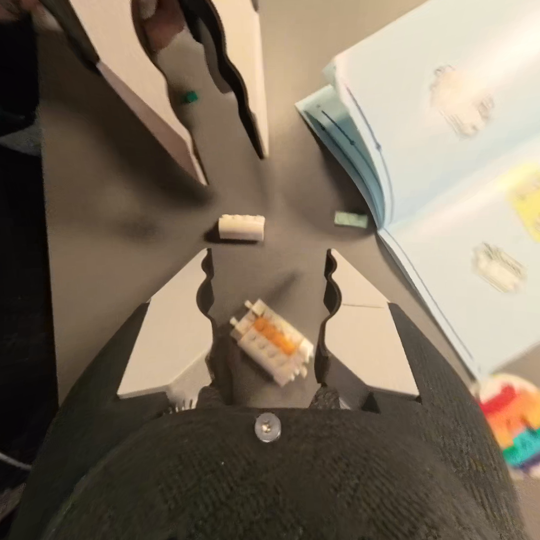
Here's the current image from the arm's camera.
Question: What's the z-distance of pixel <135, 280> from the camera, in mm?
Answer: 173 mm

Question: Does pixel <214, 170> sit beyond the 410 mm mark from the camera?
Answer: No

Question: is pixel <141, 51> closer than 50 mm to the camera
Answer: No

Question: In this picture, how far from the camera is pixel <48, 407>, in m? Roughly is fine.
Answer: 0.18 m

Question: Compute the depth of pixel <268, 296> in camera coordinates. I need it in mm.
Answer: 170 mm

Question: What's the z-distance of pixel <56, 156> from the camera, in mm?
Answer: 183 mm

